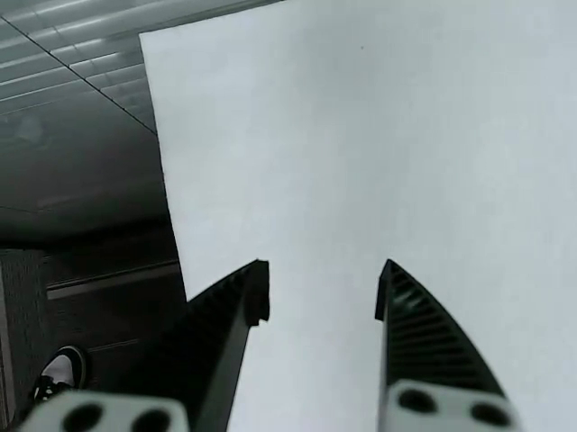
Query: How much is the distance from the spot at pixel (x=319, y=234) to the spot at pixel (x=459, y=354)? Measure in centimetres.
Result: 15.8 centimetres.
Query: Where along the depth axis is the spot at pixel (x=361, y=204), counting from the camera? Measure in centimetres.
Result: 24.3 centimetres.
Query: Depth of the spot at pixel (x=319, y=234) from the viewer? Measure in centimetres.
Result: 24.4 centimetres.
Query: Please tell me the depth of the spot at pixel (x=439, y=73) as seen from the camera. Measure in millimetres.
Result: 247 millimetres.
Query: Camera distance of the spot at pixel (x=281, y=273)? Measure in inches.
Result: 9.6 inches.
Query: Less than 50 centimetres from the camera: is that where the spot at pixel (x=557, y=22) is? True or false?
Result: True.
